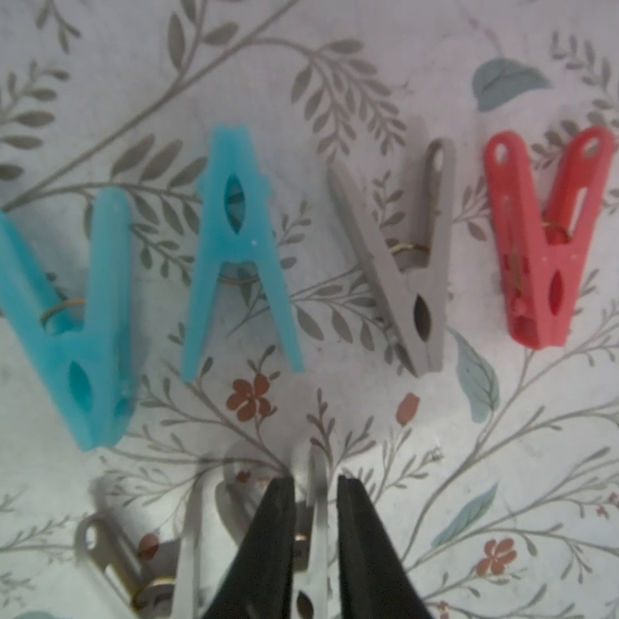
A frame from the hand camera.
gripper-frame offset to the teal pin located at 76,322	Left: 0.058 m, up: 0.047 m and forward: 0.009 m
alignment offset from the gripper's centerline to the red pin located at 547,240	Right: 0.064 m and up: 0.059 m
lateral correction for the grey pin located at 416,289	Right
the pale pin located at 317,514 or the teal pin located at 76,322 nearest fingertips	The pale pin
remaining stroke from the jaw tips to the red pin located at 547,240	0.031 m
